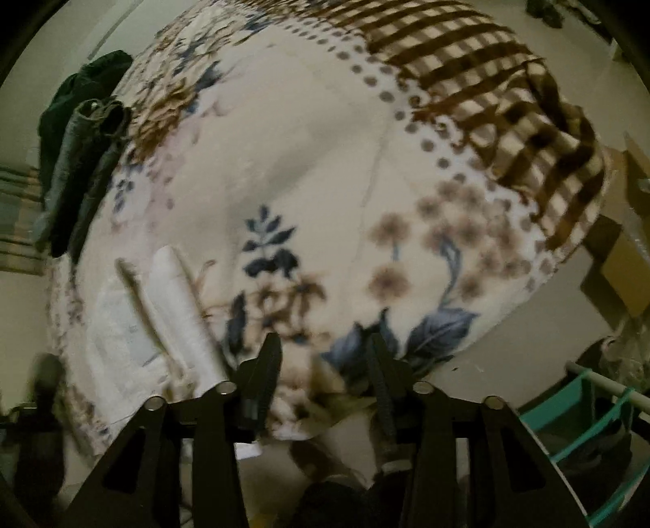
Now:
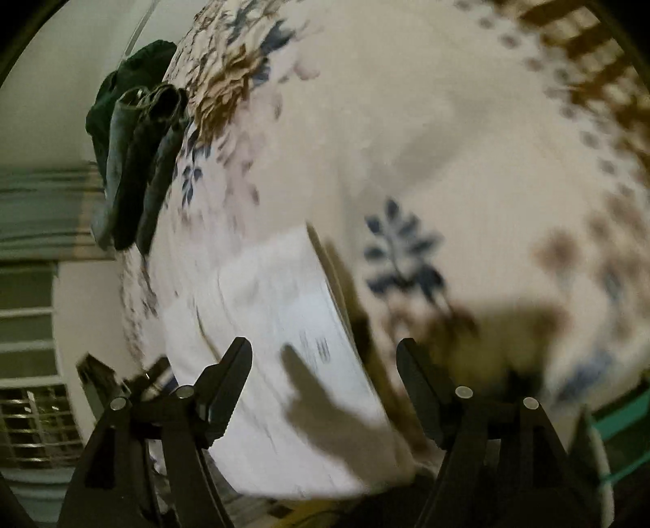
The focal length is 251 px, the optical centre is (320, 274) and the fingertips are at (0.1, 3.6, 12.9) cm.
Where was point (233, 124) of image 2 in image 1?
[163, 146]
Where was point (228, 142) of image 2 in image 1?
[156, 161]
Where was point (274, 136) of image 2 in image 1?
[190, 158]
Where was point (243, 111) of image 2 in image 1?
[172, 137]
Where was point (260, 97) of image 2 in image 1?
[186, 127]
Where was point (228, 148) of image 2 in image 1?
[156, 166]
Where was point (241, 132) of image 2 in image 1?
[168, 153]
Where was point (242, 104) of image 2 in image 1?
[172, 131]
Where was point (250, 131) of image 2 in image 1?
[174, 153]
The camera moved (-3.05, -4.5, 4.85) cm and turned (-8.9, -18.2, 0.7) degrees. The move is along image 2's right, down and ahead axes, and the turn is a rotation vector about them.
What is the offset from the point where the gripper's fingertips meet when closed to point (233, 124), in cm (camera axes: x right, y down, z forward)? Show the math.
In image 1: (163, 146)
Lens distortion: too large to triangulate
Estimated depth ≈ 23.7 cm
Right of the camera ≈ -9.9 cm
Down from the camera ≈ -17.2 cm
Offset = (right, down, depth) − fingertips = (-9.9, -17.2, 23.7) − (0.1, 3.6, 12.9) = (-10.0, -20.8, 10.8) cm
Between the fingers? no
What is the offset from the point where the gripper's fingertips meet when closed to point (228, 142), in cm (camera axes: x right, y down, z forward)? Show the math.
In image 1: (156, 161)
Lens distortion: too large to triangulate
Estimated depth ≈ 24.4 cm
Right of the camera ≈ -10.5 cm
Down from the camera ≈ -15.0 cm
Offset = (right, down, depth) − fingertips = (-10.5, -15.0, 24.4) − (0.1, 3.6, 12.9) = (-10.6, -18.6, 11.5) cm
Between the fingers? no
